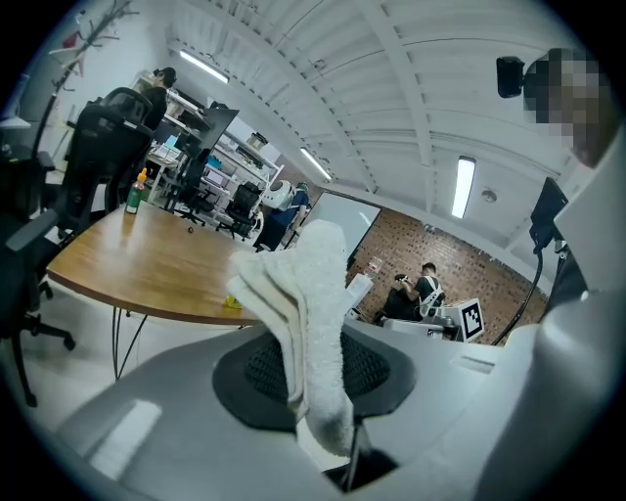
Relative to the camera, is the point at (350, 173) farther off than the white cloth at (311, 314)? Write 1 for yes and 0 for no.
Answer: 1
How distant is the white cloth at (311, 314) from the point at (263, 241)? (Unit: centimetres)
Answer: ~187.3 centimetres.
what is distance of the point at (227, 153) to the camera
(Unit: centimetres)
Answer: ~275.3 centimetres.
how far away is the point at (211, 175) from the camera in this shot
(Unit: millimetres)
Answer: ~2457 millimetres.
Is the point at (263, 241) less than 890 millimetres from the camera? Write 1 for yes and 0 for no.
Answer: 0
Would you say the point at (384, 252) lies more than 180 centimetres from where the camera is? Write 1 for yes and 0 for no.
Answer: 1
